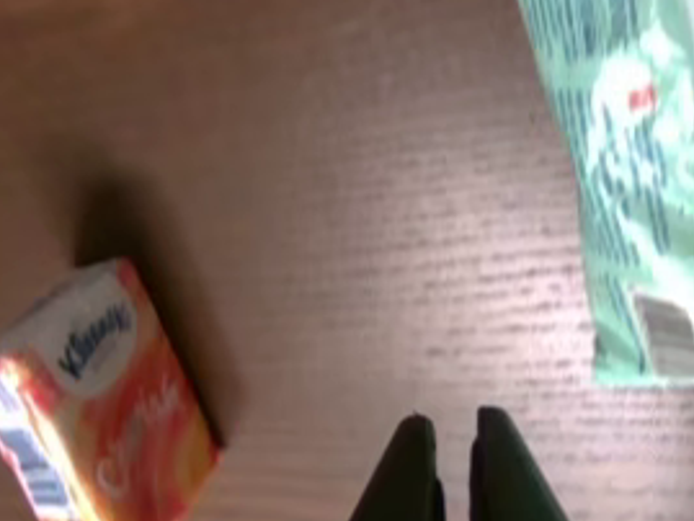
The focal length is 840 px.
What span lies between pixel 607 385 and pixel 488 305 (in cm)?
3.7

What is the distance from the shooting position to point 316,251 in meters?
0.229

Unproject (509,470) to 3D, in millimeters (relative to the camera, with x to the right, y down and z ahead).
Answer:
(15, 19, 78)

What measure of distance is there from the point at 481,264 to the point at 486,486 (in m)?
0.140

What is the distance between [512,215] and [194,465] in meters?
0.126

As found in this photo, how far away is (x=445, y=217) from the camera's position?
21.1 cm

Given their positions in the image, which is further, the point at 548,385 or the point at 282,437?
the point at 282,437

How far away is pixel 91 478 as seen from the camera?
8.82 inches

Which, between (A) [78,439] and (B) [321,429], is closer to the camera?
(A) [78,439]

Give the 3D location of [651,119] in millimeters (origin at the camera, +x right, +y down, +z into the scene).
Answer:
(59, -27, 155)

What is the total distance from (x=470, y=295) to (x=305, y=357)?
0.056m

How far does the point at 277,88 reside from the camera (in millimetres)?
211

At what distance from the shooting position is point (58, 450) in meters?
0.219

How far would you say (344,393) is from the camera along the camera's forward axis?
0.817 ft

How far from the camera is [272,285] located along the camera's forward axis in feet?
0.787

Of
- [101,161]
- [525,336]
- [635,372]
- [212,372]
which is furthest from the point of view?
[212,372]

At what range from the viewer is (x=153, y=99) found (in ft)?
0.740

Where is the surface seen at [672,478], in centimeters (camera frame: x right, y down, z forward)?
(8.8, 5.9, 22.4)

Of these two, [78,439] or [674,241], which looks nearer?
[674,241]

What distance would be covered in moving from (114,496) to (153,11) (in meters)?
0.125

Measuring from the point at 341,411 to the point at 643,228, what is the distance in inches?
4.59

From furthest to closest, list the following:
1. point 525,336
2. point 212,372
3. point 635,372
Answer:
1. point 212,372
2. point 525,336
3. point 635,372

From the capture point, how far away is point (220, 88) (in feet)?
0.711
